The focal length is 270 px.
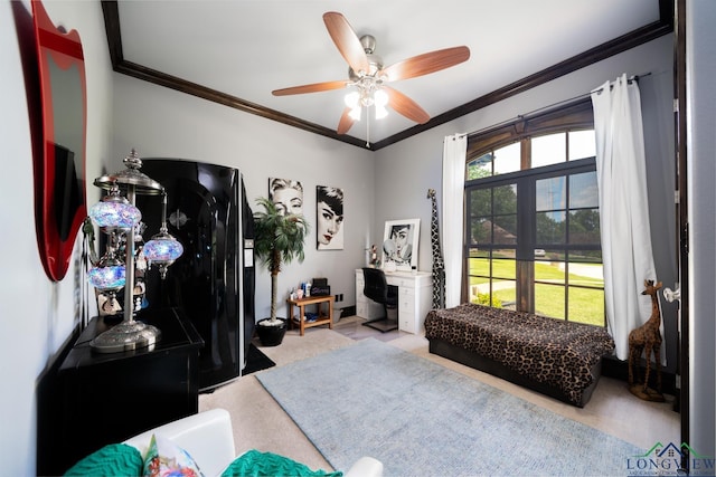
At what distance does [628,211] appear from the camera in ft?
7.52

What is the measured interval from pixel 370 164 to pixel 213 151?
8.52 feet

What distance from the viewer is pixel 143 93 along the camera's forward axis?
2838 millimetres

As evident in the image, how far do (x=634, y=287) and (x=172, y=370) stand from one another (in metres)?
3.23

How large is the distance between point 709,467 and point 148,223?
9.34 feet

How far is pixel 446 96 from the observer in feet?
11.0

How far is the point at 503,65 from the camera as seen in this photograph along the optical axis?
2.74 m

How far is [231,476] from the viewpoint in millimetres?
753

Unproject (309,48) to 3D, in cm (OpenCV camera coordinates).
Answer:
(-44, -171, 247)

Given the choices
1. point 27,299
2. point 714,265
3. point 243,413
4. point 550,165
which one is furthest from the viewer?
point 550,165

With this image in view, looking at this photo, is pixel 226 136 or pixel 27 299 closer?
pixel 27 299

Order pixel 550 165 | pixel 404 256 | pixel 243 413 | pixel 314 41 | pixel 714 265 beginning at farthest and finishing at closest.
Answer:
pixel 404 256
pixel 550 165
pixel 314 41
pixel 243 413
pixel 714 265

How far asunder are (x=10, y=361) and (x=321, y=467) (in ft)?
4.66

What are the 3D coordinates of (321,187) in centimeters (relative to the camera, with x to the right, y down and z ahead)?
(-57, -80, 426)

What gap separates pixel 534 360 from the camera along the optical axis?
2.15 metres

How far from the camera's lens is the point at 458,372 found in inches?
99.2

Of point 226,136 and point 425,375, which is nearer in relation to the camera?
point 425,375

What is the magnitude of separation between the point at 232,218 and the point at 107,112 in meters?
1.39

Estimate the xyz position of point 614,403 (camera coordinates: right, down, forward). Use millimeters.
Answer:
(1919, 1237, 2045)

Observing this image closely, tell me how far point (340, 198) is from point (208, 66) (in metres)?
2.37

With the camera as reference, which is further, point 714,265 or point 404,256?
point 404,256

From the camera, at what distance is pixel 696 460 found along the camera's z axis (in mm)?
621

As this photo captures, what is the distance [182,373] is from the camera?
3.38 ft
